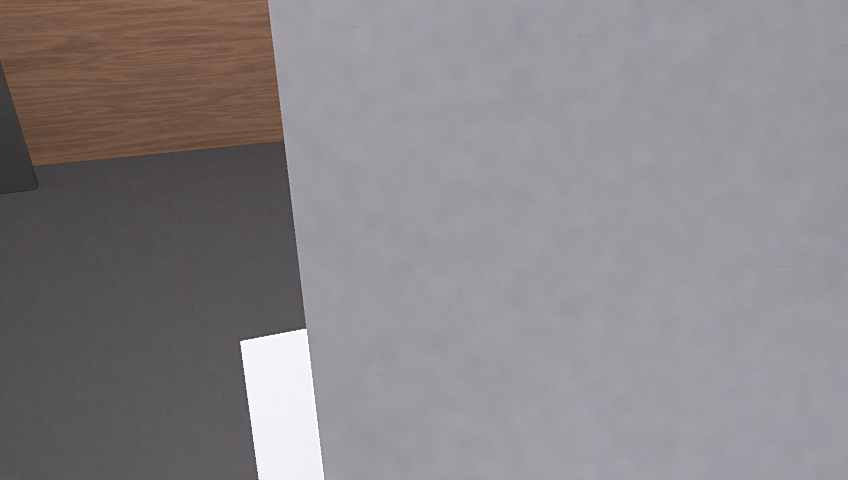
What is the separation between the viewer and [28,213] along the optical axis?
2.97 metres

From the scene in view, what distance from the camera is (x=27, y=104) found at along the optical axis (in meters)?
3.30

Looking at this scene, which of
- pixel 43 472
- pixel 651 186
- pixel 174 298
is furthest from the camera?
pixel 174 298

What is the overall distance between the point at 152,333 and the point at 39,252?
824 mm

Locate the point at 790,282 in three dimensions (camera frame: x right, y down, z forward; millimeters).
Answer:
(129, 15, 241)

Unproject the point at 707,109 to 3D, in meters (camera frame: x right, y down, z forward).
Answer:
(0.091, -0.042, 0.219)

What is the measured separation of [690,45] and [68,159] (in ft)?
12.40

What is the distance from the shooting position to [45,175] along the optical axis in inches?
131.08

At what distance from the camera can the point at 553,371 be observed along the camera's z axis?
283 millimetres

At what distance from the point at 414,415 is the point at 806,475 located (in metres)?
0.17

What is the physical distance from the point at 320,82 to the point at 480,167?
6.5 centimetres

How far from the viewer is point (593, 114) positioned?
0.750 feet

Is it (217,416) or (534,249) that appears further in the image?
(217,416)

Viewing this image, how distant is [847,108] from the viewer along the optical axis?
8.26 inches

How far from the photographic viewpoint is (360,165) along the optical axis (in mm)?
258

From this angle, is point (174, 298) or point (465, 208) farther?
point (174, 298)

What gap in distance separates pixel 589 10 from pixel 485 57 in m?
0.04

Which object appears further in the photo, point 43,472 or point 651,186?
point 43,472

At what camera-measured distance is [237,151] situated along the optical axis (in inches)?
140.84

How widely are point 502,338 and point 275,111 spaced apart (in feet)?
11.53

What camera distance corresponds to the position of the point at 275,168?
3.37 meters

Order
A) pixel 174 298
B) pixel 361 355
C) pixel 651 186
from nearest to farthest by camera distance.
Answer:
pixel 651 186 < pixel 361 355 < pixel 174 298

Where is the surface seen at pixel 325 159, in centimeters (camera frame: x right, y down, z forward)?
(-3.8, -3.1, 26.0)
